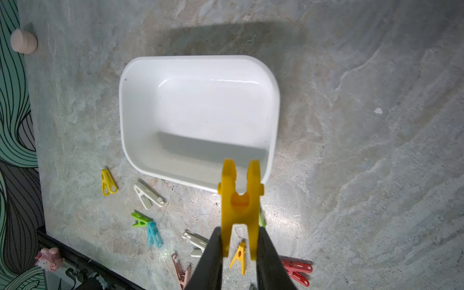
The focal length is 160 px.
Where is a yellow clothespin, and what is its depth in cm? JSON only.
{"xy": [108, 183], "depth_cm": 36.9}
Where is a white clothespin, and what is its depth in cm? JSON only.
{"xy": [147, 195], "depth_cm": 33.5}
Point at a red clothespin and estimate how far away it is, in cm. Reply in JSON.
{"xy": [293, 267], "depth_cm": 26.4}
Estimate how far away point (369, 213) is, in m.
0.23
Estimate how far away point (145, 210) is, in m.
0.36
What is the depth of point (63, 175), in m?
0.44
